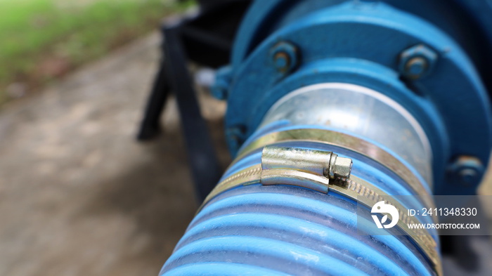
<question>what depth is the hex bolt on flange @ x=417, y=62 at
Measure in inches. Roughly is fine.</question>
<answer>12 in</answer>
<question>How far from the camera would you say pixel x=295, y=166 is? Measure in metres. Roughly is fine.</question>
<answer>0.24 m</answer>
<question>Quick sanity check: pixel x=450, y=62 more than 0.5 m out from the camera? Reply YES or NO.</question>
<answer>NO</answer>
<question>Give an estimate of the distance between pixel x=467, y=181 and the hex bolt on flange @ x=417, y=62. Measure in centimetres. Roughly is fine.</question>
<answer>11 cm</answer>
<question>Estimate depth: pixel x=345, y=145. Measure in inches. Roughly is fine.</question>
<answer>10 in</answer>
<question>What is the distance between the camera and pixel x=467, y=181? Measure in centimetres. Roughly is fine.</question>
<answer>36 cm</answer>
